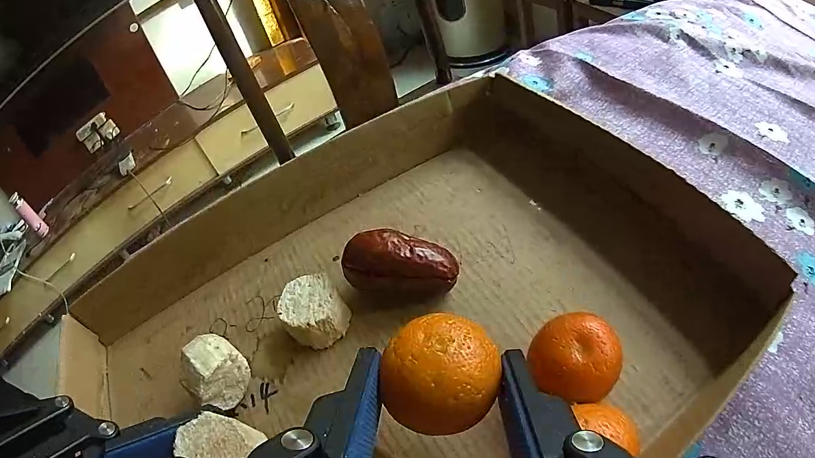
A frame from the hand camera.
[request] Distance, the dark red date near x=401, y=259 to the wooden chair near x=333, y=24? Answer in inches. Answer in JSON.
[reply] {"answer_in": 24.5}
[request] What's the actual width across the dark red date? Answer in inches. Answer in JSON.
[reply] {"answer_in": 1.0}
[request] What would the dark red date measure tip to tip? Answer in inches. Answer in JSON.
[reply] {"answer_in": 2.0}
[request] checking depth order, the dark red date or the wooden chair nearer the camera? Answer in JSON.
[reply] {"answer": "dark red date"}
